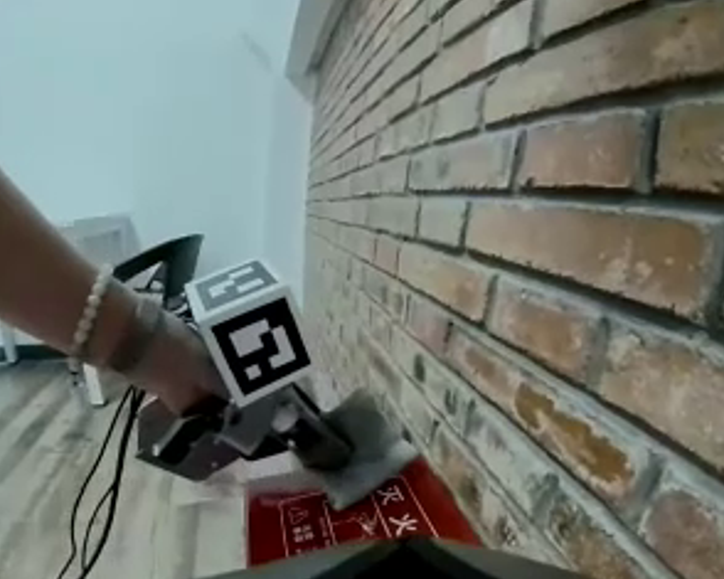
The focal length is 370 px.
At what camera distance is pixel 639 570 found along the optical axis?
0.134 meters

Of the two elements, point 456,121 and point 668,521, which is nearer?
point 668,521

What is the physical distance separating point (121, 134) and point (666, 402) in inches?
85.68

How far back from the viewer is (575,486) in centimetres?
19.4

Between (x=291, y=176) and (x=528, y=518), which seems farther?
(x=291, y=176)

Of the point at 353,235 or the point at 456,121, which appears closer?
the point at 456,121

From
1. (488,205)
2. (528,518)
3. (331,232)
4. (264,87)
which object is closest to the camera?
(528,518)

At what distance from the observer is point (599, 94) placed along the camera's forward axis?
7.86 inches

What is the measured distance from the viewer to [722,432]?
0.112 m

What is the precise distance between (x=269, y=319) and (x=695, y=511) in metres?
0.266

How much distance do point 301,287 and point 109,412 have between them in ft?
3.416

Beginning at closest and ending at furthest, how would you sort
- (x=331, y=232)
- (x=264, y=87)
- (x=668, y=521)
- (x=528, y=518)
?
1. (x=668, y=521)
2. (x=528, y=518)
3. (x=331, y=232)
4. (x=264, y=87)

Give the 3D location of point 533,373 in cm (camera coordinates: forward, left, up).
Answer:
(24.7, -12.5, -5.9)

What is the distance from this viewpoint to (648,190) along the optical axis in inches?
6.53

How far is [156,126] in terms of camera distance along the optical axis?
1693mm

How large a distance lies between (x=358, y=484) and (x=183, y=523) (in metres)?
0.827

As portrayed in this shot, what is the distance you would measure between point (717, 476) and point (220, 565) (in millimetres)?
964

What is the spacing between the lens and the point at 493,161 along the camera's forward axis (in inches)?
12.43

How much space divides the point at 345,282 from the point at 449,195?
0.513 metres

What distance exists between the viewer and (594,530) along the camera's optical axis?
0.170 metres

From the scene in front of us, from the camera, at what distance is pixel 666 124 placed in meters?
0.155

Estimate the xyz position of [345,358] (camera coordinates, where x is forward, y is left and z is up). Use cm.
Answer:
(87.8, 4.0, -16.3)

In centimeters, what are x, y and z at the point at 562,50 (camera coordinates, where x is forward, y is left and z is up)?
(23.1, -13.7, 17.9)
